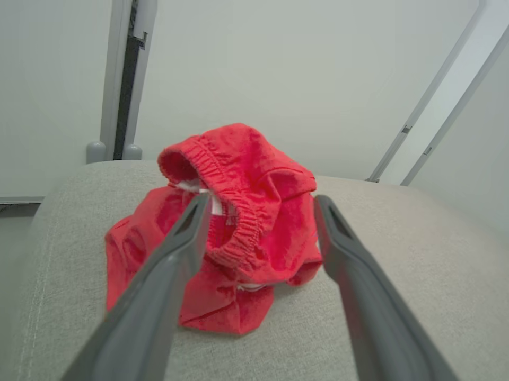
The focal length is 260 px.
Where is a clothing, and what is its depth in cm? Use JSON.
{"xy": [266, 174], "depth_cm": 17.6}
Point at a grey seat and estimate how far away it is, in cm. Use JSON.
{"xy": [457, 296], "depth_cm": 35.2}
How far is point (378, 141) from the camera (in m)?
1.117
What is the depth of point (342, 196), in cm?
49.3
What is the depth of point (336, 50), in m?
0.739
